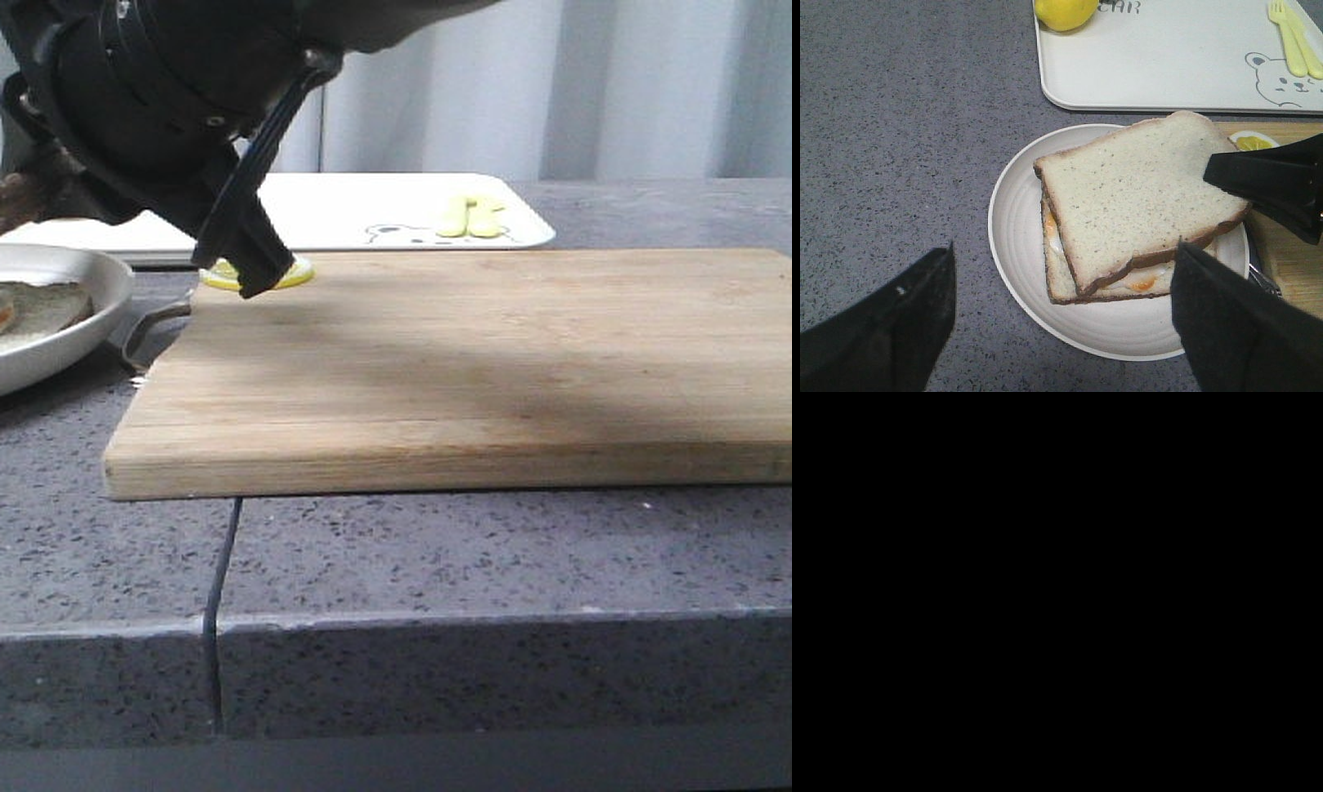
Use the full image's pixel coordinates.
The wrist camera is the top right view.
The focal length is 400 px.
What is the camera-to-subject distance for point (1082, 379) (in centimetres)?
26.5

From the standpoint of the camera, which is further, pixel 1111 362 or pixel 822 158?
pixel 822 158

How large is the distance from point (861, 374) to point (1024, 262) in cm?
23.4

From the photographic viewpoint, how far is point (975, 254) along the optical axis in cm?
30.5

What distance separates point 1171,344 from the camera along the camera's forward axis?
27.1cm

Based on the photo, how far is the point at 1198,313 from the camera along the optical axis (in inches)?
3.75

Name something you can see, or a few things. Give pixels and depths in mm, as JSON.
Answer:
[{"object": "white tray", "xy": [1175, 66], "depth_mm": 470}, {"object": "white plate", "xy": [1021, 246], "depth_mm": 309}, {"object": "yellow plastic fork", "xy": [1290, 37], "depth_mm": 524}]

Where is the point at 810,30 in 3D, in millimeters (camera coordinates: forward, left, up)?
(431, 269, 158)

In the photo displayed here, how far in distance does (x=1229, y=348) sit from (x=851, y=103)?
0.39 m

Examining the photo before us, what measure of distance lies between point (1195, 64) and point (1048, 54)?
0.17 meters

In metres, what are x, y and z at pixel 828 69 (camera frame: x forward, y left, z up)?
(0.401, 0.231, 0.108)

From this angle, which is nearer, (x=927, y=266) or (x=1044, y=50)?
(x=927, y=266)

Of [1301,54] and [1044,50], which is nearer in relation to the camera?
[1044,50]

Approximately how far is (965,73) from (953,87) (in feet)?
0.08

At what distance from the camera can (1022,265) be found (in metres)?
0.30

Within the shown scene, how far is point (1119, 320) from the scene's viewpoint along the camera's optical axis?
0.944ft

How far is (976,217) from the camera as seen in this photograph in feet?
1.06

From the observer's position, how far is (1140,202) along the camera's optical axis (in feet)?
0.93
